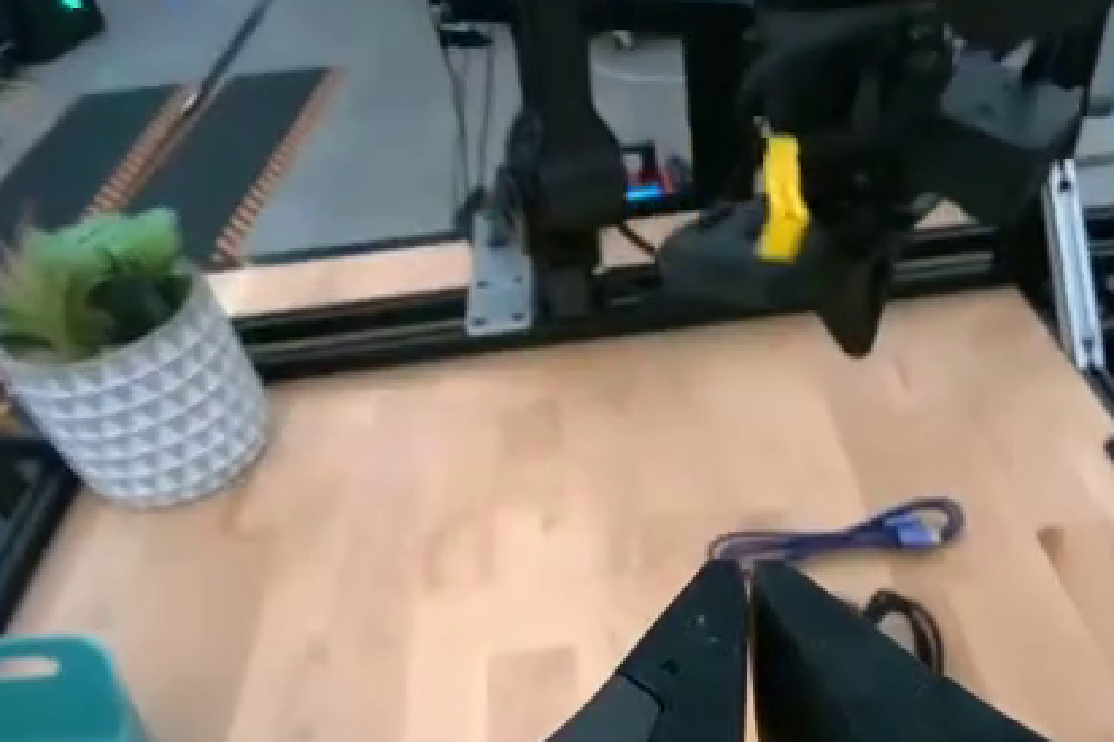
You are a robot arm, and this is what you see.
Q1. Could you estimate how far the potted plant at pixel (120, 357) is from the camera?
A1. Its depth is about 51.4 centimetres.

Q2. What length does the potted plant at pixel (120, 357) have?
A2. It comes to about 18.3 centimetres.

